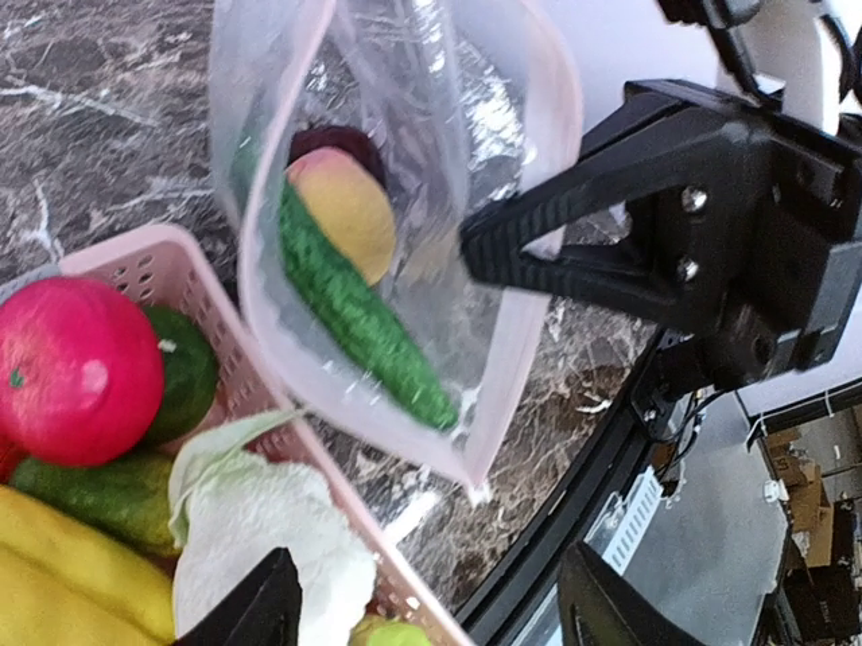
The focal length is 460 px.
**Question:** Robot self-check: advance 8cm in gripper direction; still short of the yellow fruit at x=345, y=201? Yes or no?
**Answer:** Yes

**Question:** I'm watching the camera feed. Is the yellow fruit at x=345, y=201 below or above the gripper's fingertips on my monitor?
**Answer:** Above

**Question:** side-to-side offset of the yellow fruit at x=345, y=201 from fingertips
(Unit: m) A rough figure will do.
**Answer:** 0.04m to the left

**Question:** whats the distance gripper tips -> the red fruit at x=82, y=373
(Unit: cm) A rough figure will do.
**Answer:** 12cm

